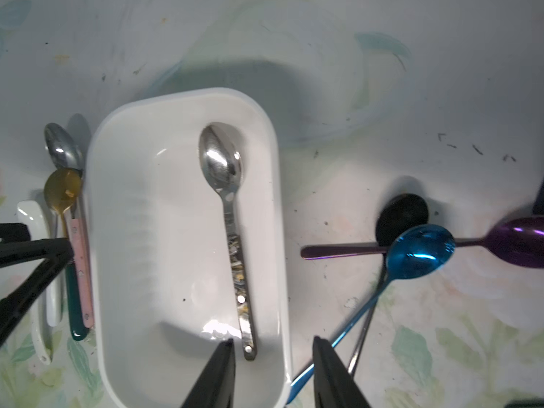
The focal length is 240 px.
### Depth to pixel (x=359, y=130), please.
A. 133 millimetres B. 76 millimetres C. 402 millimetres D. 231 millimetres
D

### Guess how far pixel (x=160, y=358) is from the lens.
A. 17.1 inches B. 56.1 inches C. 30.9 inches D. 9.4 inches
D

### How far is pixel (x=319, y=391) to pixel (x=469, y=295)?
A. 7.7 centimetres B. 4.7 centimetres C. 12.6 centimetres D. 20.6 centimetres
D

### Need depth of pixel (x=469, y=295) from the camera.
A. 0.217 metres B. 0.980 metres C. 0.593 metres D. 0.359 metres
A

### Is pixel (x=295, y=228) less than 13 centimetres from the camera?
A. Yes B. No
B

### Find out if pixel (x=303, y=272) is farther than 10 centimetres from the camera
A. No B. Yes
B

